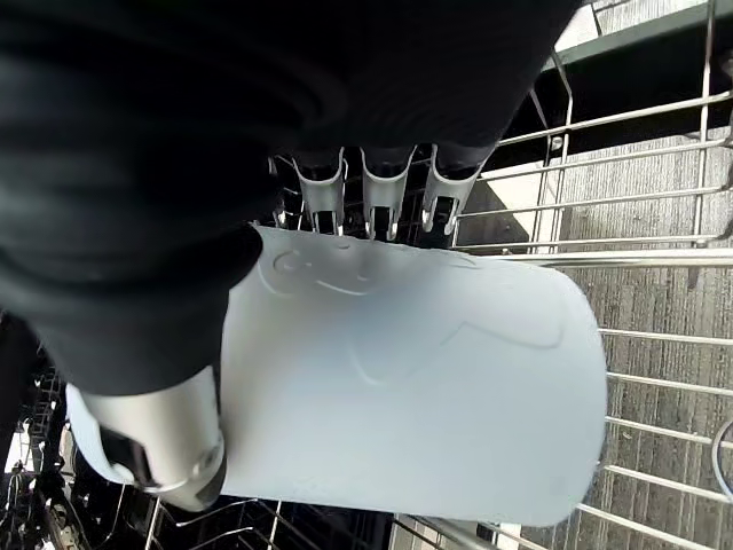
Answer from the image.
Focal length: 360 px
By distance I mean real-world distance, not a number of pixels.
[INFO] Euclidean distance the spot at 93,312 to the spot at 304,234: 7.0 centimetres.
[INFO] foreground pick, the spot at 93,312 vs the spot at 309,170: The spot at 93,312.
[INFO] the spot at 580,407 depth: 11.1 centimetres.
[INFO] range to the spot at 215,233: 6.0 centimetres.
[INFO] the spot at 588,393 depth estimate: 11.1 centimetres.
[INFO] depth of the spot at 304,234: 11.8 centimetres.
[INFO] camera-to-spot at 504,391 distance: 11.1 centimetres.
